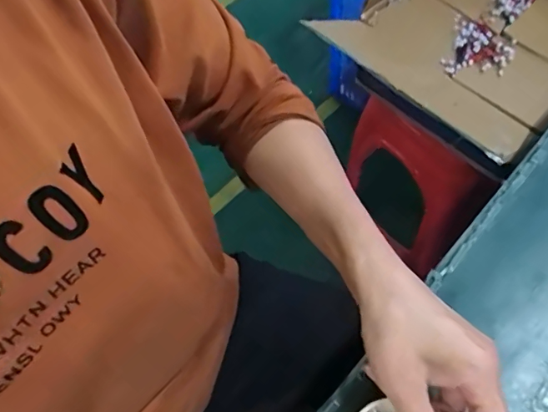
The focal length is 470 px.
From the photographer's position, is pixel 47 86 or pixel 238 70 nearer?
pixel 47 86

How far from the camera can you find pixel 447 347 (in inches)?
9.43

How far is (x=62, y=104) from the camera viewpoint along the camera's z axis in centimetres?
22.6

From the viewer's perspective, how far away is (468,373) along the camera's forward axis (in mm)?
236

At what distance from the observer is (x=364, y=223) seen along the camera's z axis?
0.985 feet

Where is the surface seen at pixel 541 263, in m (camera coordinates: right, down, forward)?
(0.211, 0.045, 0.346)

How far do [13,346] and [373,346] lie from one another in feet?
0.57

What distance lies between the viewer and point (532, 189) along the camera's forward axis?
395 millimetres

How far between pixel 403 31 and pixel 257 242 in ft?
1.34

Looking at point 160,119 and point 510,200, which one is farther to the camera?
point 510,200

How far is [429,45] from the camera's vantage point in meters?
0.71

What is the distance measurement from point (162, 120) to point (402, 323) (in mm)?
188

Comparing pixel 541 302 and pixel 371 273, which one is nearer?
pixel 371 273

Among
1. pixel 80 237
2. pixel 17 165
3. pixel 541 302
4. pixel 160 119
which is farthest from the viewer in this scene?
pixel 541 302

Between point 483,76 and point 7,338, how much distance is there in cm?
65.2

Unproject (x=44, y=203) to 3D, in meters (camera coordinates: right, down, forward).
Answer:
(-0.097, 0.000, 0.218)

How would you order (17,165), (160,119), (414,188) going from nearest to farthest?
(17,165)
(160,119)
(414,188)

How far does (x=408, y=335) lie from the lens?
245 millimetres

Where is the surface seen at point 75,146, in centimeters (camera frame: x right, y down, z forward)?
(-8.8, -2.6, 23.1)

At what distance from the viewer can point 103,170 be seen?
245mm

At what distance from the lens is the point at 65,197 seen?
0.22 metres

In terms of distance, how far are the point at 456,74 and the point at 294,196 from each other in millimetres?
455

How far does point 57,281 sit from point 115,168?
61mm
